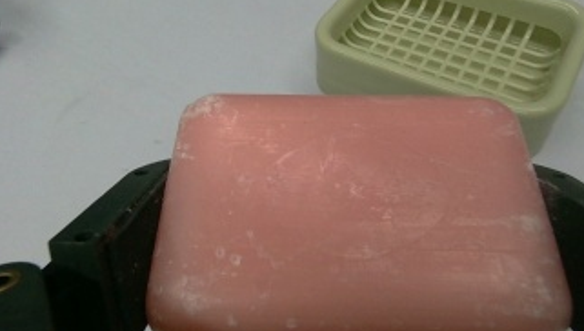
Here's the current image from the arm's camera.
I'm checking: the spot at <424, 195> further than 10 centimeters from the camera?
No

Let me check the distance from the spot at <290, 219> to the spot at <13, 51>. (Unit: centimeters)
30.6

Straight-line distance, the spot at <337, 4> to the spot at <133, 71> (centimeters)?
13.6

